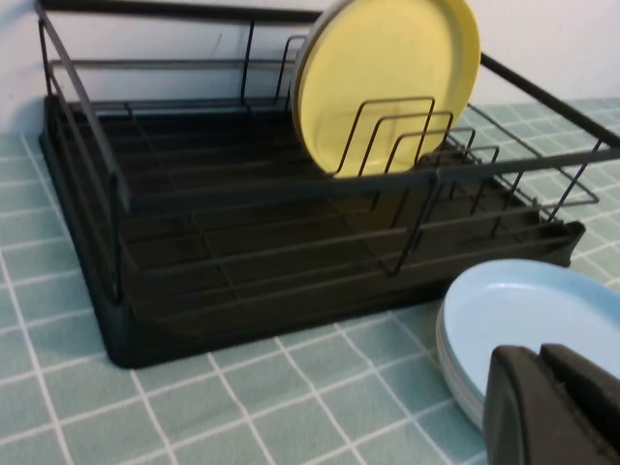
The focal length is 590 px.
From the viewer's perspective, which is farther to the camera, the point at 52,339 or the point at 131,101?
the point at 131,101

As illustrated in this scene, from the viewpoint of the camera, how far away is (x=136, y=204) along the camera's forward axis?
0.295 m

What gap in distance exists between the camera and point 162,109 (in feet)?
2.000

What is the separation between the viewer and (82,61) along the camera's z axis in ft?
1.766

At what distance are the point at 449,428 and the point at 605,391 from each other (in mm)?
323

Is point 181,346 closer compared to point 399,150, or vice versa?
point 181,346

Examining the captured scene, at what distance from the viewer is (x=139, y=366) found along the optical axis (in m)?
0.377

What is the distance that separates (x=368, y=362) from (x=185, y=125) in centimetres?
32.9

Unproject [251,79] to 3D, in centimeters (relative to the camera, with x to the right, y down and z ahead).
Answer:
(-6.5, -16.9, 63.2)

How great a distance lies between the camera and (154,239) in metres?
0.469

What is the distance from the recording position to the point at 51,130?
1.727ft

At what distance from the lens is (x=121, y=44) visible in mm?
542

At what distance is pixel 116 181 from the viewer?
0.304 metres

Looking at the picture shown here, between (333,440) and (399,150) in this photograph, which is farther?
(399,150)

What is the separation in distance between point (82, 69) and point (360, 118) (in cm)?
25.8

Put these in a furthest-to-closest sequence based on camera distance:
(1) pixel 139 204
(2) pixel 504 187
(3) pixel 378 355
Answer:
(2) pixel 504 187 → (3) pixel 378 355 → (1) pixel 139 204

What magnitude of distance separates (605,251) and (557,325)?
0.216 meters

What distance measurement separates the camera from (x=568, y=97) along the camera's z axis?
3.050 feet

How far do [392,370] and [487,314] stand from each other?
0.089 metres

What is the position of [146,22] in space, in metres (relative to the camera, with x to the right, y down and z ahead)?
(-0.151, -0.197, 0.541)

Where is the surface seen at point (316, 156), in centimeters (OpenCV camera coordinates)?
(0.4, -7.4, 52.9)

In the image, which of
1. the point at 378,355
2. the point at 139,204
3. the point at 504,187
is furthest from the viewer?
the point at 504,187

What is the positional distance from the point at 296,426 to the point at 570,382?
0.964ft
